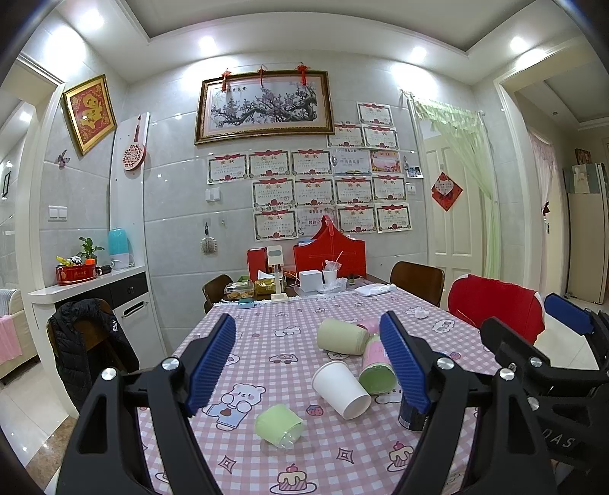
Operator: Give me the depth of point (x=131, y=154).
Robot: ~123.1 centimeters
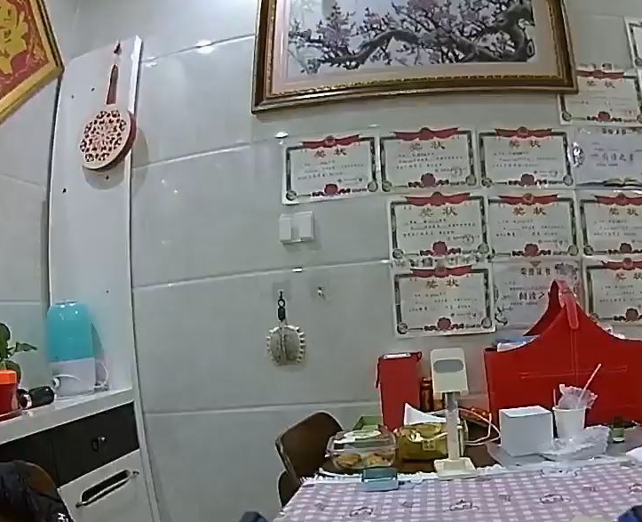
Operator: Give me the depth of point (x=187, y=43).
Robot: ~175.3 centimeters
